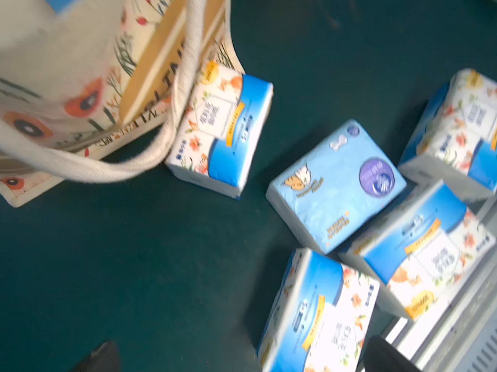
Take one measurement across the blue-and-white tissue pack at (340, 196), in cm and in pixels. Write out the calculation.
Physical span ≈ 9.9 cm
Opposite edges: (306, 154), (362, 223)
Span in the image = √((362 − 306)² + (223 − 154)²) = 89 px
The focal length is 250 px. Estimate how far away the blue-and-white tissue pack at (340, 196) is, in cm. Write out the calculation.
Distance = focal length × physical span ÷ span in the image = 250 × 9.9 ÷ 89 = 27.8 cm
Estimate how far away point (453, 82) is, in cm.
32.7
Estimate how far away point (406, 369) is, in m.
0.07
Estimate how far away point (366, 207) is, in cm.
28.9
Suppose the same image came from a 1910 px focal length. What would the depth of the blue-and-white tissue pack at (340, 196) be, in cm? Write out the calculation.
Distance = focal length × physical span ÷ span in the image = 1910 × 9.9 ÷ 89 = 212.5 cm
